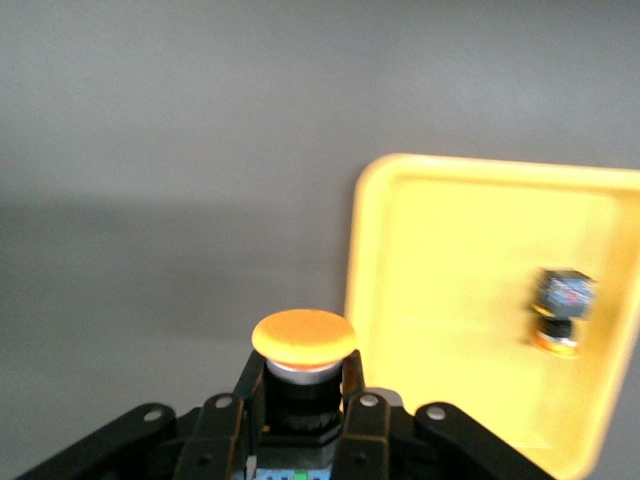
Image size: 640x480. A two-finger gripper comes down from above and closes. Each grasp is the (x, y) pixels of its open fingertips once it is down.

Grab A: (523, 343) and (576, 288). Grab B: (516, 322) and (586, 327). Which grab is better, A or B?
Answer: B

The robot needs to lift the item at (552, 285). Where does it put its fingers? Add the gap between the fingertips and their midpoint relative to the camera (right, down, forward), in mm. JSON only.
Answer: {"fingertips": [[512, 315], [586, 318]], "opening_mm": 73, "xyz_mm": [222, 74, 376]}

